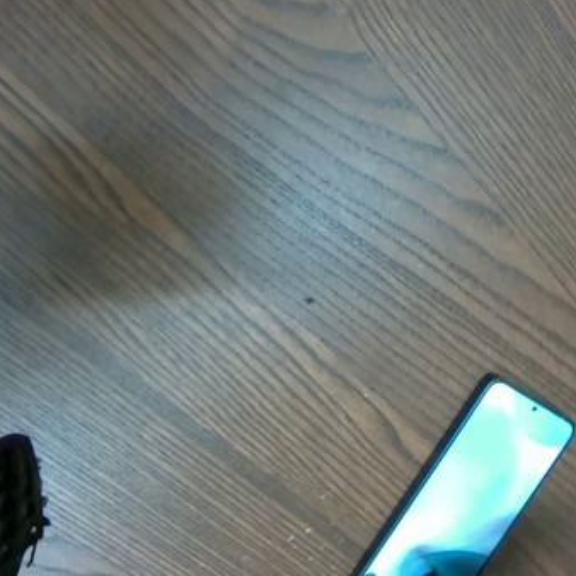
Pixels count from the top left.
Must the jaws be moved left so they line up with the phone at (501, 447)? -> Nope.
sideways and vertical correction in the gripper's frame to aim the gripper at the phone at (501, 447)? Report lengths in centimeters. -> right: 11.6 / down: 17.1
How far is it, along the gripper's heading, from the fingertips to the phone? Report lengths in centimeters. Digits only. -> 18.3
